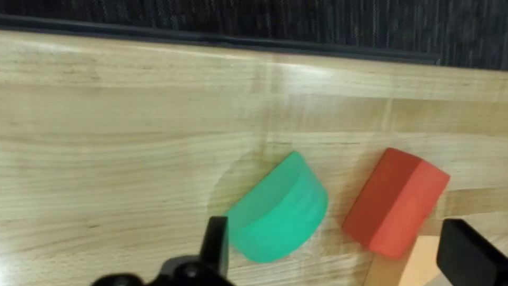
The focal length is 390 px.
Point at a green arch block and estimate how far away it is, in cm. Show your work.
Pixel: (276, 216)
Edges: (239, 251), (317, 179)
Size in pixels = √((317 - 239)² + (251 - 179)²) = 106 px
Actual size ≈ 7.4 cm
Distance = focal length · actual size / size in pixels = 390 · 7.4 / 106 = 27.2 cm
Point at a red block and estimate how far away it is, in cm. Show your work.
Pixel: (404, 186)
Edges: (368, 249), (421, 159)
Size in pixels = √((421 - 368)² + (249 - 159)²) = 104 px
Actual size ≈ 7.7 cm
Distance = focal length · actual size / size in pixels = 390 · 7.7 / 104 = 28.9 cm
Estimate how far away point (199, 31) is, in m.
1.150
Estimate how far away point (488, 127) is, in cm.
34.2
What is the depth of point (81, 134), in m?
0.230
